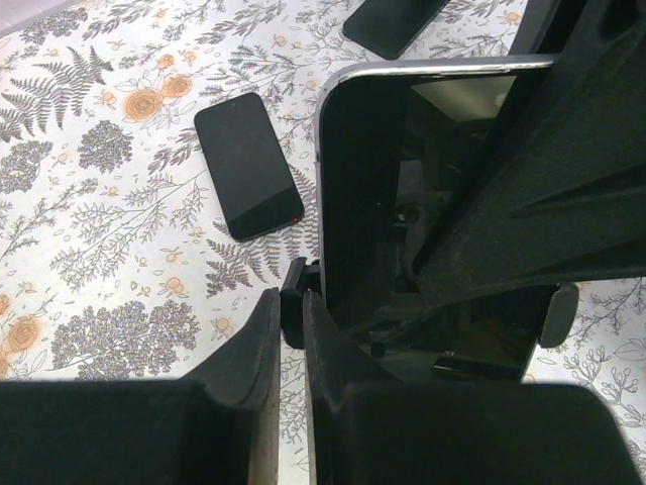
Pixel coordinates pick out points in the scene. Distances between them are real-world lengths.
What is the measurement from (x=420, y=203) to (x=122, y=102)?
16.92 inches

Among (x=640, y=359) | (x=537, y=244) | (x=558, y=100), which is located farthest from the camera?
(x=640, y=359)

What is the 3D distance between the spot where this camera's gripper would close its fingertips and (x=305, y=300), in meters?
0.01

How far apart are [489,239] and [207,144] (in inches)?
13.93

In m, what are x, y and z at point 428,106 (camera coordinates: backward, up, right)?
(-0.102, 0.032, 0.024)

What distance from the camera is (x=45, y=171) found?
425 millimetres

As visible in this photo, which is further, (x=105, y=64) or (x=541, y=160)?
(x=105, y=64)

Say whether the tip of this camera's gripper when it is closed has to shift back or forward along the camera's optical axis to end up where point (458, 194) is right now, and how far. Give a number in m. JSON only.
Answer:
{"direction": "back", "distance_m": 0.034}

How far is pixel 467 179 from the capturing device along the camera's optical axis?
0.368 feet

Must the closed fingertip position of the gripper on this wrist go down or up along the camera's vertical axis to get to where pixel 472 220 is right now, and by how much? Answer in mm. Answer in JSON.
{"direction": "up", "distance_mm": 26}

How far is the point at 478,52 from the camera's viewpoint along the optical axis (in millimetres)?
448

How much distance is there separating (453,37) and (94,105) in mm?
384

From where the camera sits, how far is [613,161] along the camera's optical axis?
0.324ft

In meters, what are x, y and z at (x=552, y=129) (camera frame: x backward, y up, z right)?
(-0.094, 0.024, 0.048)

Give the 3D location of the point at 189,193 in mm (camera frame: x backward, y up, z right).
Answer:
(-409, 47, -128)

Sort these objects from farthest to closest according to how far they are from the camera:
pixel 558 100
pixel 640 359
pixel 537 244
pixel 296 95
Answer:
1. pixel 296 95
2. pixel 640 359
3. pixel 537 244
4. pixel 558 100

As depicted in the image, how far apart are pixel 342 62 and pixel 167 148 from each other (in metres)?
0.20

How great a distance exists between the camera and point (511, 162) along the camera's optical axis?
101 mm

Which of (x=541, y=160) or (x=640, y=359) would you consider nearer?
(x=541, y=160)

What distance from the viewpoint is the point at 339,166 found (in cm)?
11.0

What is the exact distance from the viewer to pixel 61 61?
0.47 metres

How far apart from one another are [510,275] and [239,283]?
28.7cm

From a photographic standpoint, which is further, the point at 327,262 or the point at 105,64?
the point at 105,64

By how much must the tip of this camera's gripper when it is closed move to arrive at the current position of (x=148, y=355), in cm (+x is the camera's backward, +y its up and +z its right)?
(-21.1, -7.5, -13.8)

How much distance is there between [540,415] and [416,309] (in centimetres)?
10.7

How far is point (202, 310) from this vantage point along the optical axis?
0.37m

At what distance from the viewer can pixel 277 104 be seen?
1.436 ft
